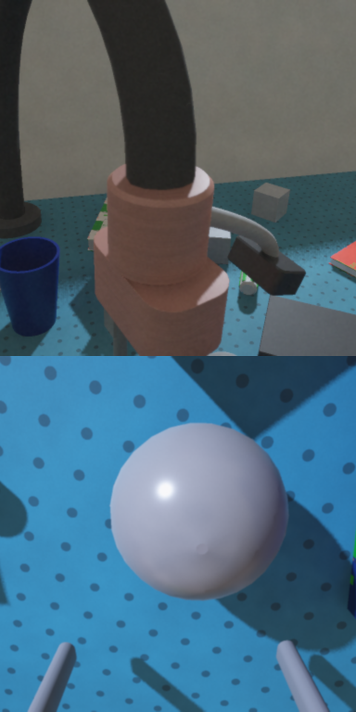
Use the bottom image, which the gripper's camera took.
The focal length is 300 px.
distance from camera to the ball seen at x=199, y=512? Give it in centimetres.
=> 7.8 centimetres
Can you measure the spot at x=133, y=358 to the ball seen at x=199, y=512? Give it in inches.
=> 3.1 inches
